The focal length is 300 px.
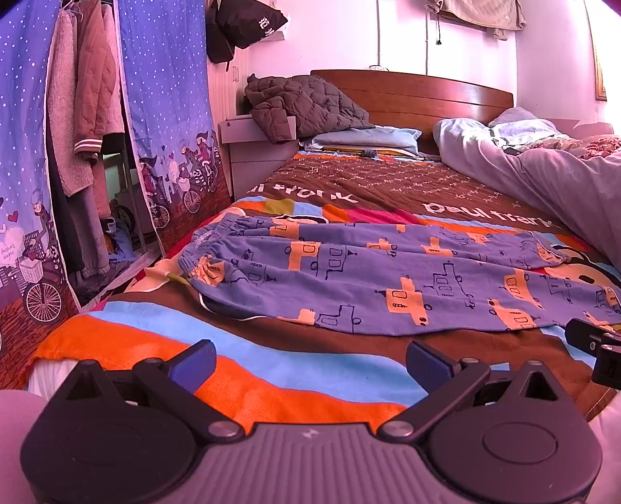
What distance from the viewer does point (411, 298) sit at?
316 mm

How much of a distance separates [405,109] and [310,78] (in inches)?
26.22

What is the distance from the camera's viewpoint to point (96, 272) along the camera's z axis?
2.553ft

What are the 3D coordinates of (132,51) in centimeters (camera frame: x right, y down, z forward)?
(-55.9, -64.8, 65.5)

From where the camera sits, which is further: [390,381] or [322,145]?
[322,145]

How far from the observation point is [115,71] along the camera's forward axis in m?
0.577

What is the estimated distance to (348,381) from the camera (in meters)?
0.205

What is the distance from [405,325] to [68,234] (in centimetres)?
79.0

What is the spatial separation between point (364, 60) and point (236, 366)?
2.212 metres

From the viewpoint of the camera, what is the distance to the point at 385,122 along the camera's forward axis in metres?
1.832

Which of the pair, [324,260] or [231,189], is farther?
[231,189]

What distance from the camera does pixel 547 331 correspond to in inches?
9.47

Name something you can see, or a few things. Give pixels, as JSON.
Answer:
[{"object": "striped bedspread", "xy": [268, 377]}]

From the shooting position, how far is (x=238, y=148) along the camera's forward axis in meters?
1.628

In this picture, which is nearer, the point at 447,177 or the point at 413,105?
the point at 447,177

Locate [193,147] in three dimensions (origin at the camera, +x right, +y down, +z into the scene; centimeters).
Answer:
(-47.7, -43.6, 110.4)

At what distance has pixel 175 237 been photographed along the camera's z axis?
104.4 centimetres

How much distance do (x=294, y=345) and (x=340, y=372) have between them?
0.161ft
